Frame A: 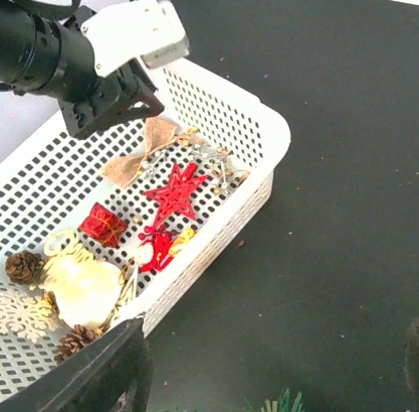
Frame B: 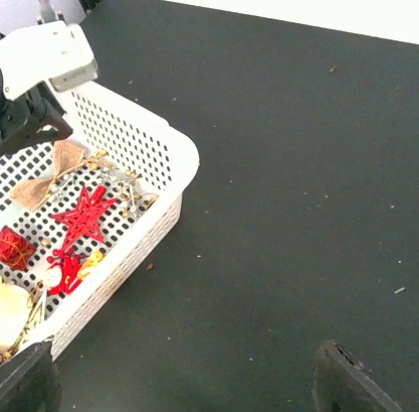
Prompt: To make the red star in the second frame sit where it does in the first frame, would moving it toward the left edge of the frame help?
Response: No

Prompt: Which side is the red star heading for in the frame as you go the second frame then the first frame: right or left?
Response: Right

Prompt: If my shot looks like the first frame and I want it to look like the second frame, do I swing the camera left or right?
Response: Right

